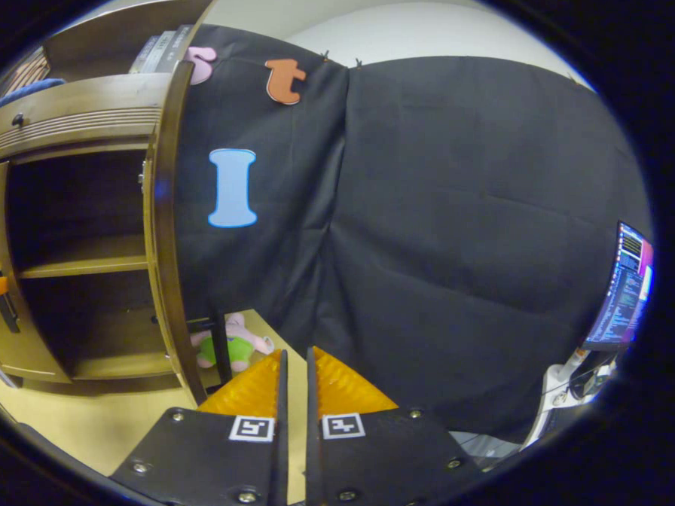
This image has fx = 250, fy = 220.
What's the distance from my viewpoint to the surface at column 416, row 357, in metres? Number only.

0.788

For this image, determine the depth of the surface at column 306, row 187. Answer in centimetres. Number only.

90.7

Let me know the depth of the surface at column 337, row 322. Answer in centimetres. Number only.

110.1

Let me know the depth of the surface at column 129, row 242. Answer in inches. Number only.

14.3

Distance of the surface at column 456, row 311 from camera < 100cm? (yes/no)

yes

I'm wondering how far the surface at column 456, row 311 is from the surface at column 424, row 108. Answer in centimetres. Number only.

76.8

